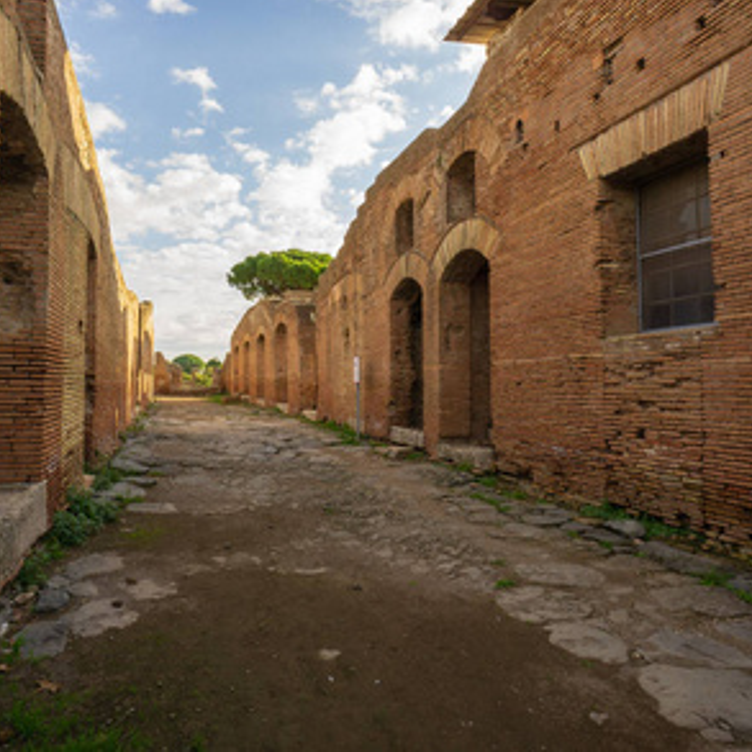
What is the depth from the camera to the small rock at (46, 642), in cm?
292.6
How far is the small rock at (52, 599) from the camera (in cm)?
339.9
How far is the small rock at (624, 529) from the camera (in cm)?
498.4
